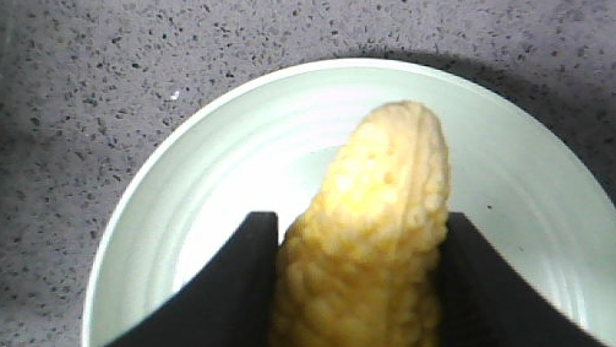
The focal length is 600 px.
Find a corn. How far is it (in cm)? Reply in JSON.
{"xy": [354, 309], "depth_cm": 9.3}
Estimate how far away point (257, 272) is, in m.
0.091
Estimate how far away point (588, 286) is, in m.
0.215
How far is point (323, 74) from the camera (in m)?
0.226
